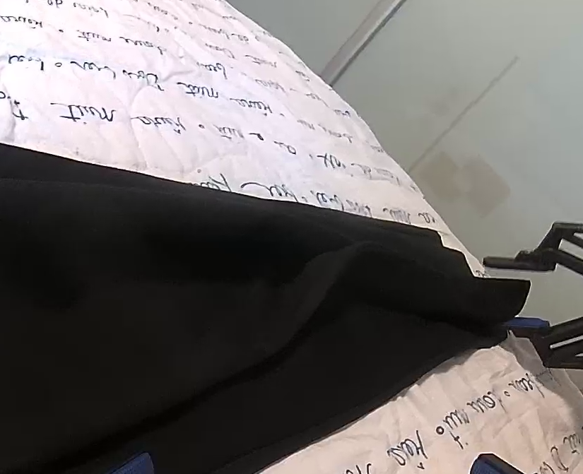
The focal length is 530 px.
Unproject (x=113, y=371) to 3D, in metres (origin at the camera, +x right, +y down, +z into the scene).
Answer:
(-0.065, 0.047, 0.179)

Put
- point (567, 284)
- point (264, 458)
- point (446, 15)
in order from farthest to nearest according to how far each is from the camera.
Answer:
point (446, 15) → point (567, 284) → point (264, 458)

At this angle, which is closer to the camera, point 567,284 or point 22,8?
point 22,8

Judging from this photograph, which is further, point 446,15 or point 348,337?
point 446,15

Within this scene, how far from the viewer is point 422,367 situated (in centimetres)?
31.0

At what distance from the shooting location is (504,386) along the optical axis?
366 mm

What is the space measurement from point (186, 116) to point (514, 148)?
60.4 cm

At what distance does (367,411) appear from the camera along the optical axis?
0.250m

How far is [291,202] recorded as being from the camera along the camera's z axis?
378 mm

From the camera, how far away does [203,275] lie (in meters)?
0.252

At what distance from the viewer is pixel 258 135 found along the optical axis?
16.98 inches

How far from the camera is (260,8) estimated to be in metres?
1.290

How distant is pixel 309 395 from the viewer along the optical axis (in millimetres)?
234

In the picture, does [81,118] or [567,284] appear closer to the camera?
[81,118]

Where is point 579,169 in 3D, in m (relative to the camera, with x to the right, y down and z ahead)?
(0.435, -0.121, 0.721)

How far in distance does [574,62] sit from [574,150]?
0.504 feet

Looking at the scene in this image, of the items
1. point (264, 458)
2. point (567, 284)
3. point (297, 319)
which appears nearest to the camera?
point (264, 458)

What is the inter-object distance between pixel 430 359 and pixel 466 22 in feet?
2.503

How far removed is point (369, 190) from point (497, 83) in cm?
48.5

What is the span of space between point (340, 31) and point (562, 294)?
713 mm

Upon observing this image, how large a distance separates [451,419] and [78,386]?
0.720 feet

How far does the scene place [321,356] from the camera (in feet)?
0.860

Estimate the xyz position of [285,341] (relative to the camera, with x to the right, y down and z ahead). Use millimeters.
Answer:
(-3, 50, 251)
